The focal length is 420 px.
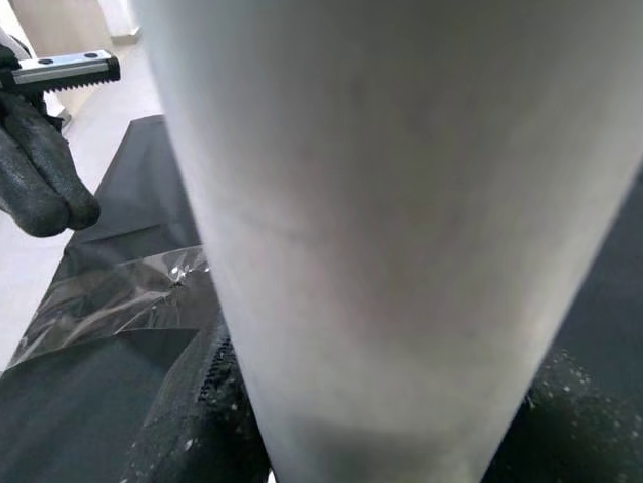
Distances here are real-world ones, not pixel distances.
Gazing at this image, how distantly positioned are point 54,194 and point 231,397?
0.491 ft

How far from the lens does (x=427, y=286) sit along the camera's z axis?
0.158 feet

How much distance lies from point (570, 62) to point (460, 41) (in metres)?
0.010

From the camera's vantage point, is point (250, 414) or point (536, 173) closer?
point (536, 173)

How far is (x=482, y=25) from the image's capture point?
0.034 meters

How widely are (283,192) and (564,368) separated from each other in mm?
50

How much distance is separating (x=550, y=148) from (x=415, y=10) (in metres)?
0.019

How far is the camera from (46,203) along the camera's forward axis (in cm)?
16.0

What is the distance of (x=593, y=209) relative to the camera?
1.81 inches

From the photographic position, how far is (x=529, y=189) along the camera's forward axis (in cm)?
4.2

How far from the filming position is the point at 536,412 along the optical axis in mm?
60

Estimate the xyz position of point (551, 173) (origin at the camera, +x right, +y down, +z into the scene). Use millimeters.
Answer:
(23, -7, 42)

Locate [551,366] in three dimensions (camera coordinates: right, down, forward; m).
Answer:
(0.035, 0.019, 0.063)

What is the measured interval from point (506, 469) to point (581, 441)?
0.012 meters

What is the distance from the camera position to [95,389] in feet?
0.739

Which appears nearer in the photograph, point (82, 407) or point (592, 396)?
point (592, 396)

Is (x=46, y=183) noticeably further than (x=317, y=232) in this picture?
Yes

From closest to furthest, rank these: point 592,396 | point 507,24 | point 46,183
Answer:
point 507,24
point 592,396
point 46,183

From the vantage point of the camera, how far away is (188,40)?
0.039 metres

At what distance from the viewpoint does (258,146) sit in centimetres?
4.2

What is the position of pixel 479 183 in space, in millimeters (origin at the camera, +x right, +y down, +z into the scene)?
(16, -6, 41)

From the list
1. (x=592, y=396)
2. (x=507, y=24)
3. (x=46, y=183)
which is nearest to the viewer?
(x=507, y=24)

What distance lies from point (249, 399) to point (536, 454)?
0.138 ft
